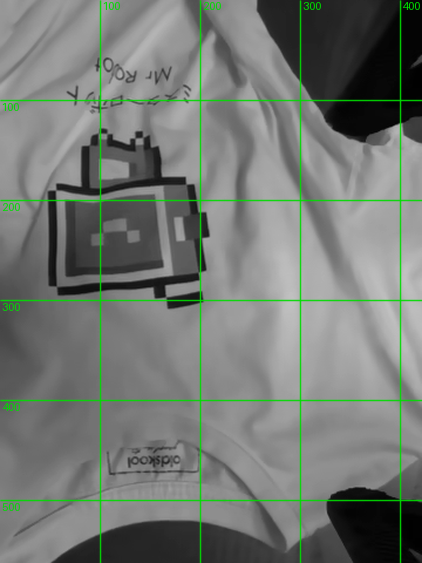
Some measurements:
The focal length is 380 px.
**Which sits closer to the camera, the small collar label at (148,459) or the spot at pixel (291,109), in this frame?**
The small collar label at (148,459).

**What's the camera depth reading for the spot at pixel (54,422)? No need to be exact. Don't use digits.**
Twenty-three centimetres.

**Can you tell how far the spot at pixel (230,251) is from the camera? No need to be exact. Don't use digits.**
Twenty-eight centimetres.

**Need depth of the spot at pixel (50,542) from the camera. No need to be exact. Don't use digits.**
Twenty-one centimetres.

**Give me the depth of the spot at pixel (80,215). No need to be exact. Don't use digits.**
Twenty-eight centimetres.

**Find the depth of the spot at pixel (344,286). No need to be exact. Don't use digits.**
Twenty-eight centimetres.

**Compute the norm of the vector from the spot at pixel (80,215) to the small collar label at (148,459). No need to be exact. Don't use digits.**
Eighteen centimetres.

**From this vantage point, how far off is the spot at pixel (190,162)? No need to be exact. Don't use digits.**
Thirty-one centimetres.

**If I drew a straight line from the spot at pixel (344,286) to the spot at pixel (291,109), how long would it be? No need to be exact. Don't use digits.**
Sixteen centimetres.

